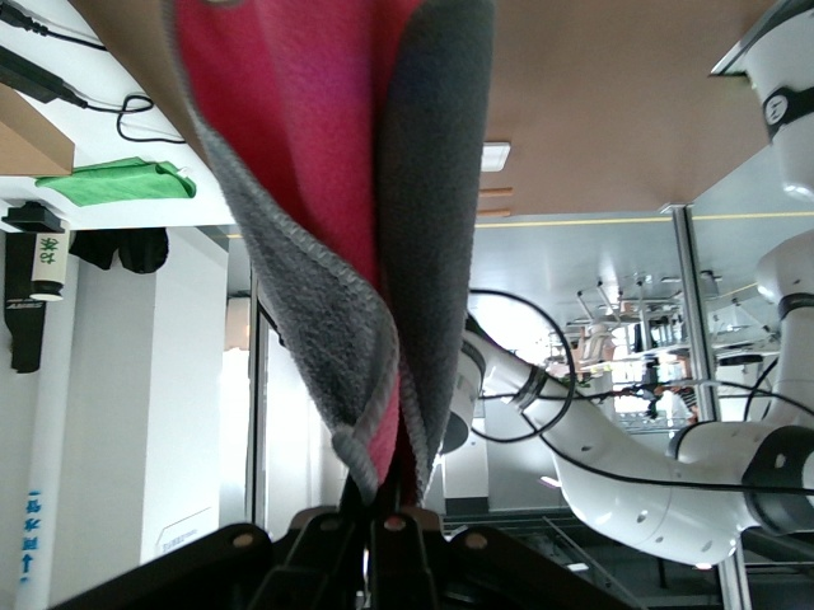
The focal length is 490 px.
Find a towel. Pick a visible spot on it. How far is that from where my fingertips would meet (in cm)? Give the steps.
Where the fingertips would meet: pixel (377, 486), depth ≈ 16.4 cm
Towel: pixel (129, 178), depth ≈ 103.6 cm
Ahead = object depth - fingertip depth = 103.6 - 16.4 = 87.2 cm
Right of the fingertips ≈ -58.6 cm
Down from the fingertips ≈ -33.3 cm
Total distance = √(ahead² + right² + down²) = √(87.2² + (-58.6)² + (-33.3)²) = 110.2 cm
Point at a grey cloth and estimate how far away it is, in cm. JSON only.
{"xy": [335, 320], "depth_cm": 13.6}
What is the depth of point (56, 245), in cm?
124.8
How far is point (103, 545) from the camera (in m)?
2.179
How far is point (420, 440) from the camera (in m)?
0.146
